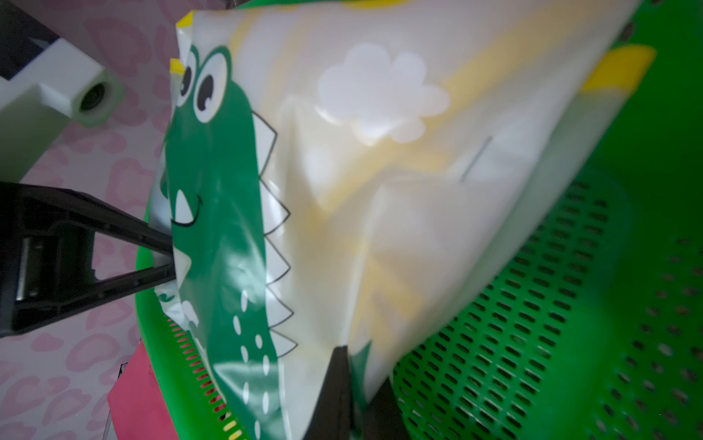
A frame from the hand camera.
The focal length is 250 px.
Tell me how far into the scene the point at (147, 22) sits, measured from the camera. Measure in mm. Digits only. 404
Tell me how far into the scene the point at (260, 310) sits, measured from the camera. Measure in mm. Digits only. 112
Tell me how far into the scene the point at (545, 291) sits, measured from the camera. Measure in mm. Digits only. 135
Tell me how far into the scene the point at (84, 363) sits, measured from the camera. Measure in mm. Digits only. 467
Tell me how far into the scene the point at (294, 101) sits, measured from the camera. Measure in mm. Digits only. 90
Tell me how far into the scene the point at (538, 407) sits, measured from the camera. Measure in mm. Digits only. 131
